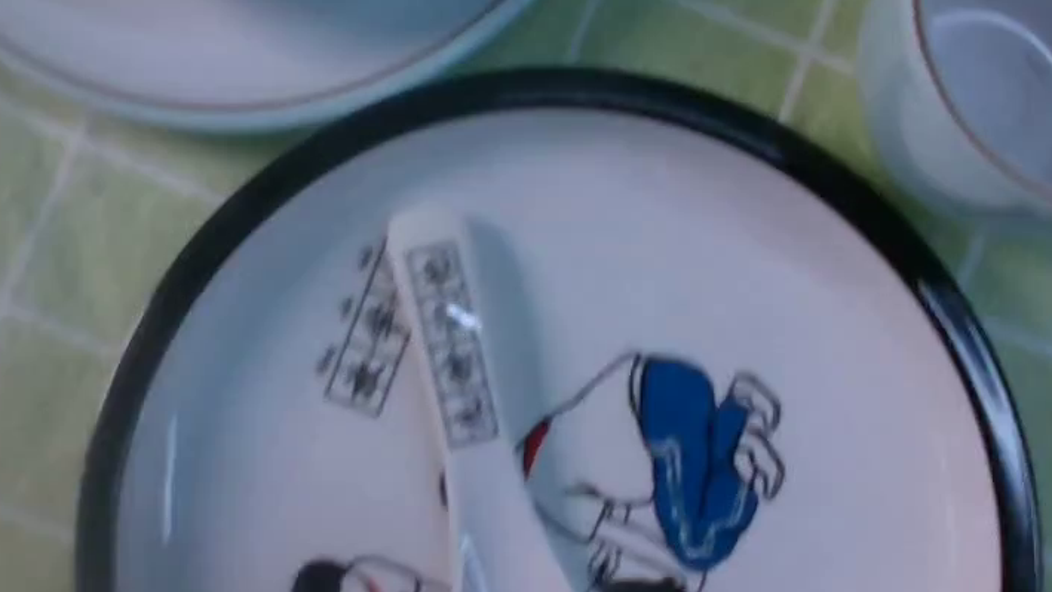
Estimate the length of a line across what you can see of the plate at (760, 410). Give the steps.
Physical size ≈ 18.5 cm
Opposite edges: (91, 454), (1024, 454)
Apparent size = 1024 − 91 = 933 px
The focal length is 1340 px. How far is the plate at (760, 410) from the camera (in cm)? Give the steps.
Distance from the camera = focal length × physical size / apparent size = 1340 × 18.5 / 933 = 26.6 cm
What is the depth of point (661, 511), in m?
0.282
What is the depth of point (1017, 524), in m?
0.263
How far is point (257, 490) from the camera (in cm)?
28.7
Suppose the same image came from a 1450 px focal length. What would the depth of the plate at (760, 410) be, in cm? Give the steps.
Distance from the camera = focal length × physical size / apparent size = 1450 × 18.5 / 933 = 28.8 cm
